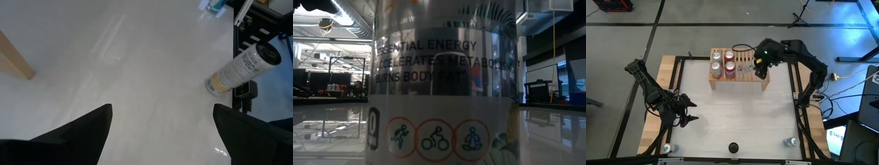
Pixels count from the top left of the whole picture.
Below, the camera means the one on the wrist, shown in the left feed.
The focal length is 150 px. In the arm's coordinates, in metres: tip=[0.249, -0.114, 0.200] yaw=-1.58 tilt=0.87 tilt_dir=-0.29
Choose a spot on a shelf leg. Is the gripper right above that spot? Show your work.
Shelf leg: at (13, 59)
Where the gripper would land: (120, 141)
Gap right in the picture ≈ -0.188 m
Gap up in the picture ≈ 0.109 m
Picture right, in the arm's axes = (cos(yaw), sin(yaw)) = (cos(-1.58), sin(-1.58)) = (-0.009, -1.000)
Picture up, in the arm's axes = (-sin(yaw), cos(yaw)) = (1.000, -0.009)
Move = gap right × picture right + gap up × picture up = -0.188 × (-0.009, -1.000) + 0.109 × (1.000, -0.009) = (0.111, 0.187) m
New position = tip + move = (0.249, -0.114) + (0.111, 0.187) = (0.360, 0.073) m
Distance to move = √(0.111² + 0.187²) = 0.217 m
Lined up (within 0.02 m)? 0.217 ≥ 0.02, so no
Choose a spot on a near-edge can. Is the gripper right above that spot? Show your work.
Near-edge can: at (240, 68)
Where the gripper would land: (120, 141)
Gap right in the picture ≈ 0.213 m
Gap up in the picture ≈ 0.131 m
Picture right, in the arm's axes = (cos(yaw), sin(yaw)) = (cos(-1.58), sin(-1.58)) = (-0.009, -1.000)
Picture up, in the arm's axes = (-sin(yaw), cos(yaw)) = (1.000, -0.009)
Move = gap right × picture right + gap up × picture up = 0.213 × (-0.009, -1.000) + 0.131 × (1.000, -0.009) = (0.129, -0.214) m
New position = tip + move = (0.249, -0.114) + (0.129, -0.214) = (0.378, -0.328) m
Distance to move = √(0.129² + (-0.214)²) = 0.250 m
Lined up (within 0.02 m)? 0.250 ≥ 0.02, so no
